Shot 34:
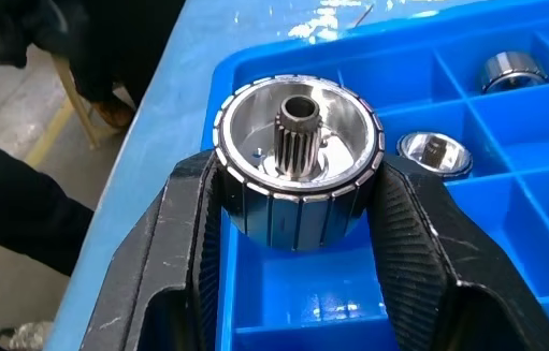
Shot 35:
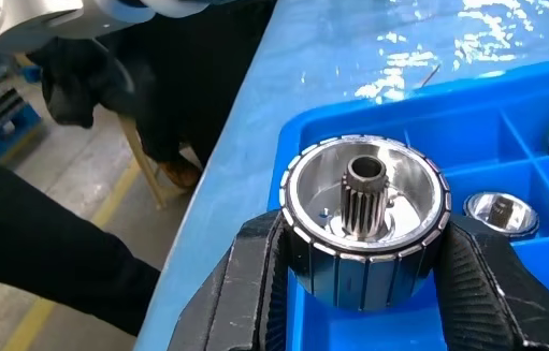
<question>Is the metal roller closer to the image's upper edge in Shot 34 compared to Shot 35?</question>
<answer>Yes.</answer>
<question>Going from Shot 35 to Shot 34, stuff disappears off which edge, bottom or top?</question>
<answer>Top.</answer>
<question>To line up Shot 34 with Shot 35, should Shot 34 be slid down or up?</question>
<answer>Down.</answer>
